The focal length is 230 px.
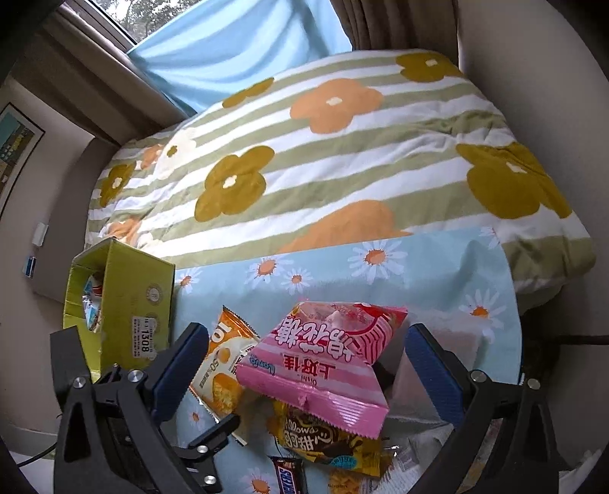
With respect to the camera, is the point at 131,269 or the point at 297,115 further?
the point at 297,115

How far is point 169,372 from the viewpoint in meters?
0.070

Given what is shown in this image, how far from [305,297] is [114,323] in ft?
0.794

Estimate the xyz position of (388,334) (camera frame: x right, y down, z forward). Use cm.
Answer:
(6.4, 5.7, 16.4)

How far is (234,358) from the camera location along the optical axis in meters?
0.205

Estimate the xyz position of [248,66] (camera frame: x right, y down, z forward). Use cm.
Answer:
(-30.7, -106.7, 92.7)

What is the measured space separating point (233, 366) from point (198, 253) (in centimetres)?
47.6

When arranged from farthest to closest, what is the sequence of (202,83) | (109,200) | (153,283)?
(202,83) > (109,200) > (153,283)

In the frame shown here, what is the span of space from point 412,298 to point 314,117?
61.9 centimetres

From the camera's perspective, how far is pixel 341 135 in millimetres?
556

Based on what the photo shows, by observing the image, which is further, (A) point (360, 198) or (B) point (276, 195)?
(B) point (276, 195)

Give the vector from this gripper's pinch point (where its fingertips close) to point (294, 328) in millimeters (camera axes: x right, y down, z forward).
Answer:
(-8, 11, 31)

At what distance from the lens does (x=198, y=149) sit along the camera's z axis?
801 mm

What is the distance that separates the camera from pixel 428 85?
49.2cm

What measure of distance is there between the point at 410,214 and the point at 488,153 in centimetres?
26.5

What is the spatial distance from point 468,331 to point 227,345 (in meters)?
0.224

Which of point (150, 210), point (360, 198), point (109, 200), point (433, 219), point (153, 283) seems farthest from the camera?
point (109, 200)

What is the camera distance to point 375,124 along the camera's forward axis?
527 millimetres

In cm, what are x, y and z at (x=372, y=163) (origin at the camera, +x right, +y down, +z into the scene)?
(15.9, -22.5, 49.6)

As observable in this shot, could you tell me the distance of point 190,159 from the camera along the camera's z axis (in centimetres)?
80.3

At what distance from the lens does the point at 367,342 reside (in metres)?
0.148

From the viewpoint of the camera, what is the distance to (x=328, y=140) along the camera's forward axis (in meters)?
0.566

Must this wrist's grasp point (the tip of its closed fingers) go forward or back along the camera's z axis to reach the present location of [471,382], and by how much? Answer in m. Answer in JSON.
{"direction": "back", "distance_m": 0.070}

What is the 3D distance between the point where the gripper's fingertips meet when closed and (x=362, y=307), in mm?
60

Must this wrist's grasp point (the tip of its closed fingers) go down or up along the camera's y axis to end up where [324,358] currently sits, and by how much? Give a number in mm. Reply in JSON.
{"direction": "down", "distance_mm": 26}

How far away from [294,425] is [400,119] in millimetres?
668

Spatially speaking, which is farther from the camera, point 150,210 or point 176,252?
point 150,210
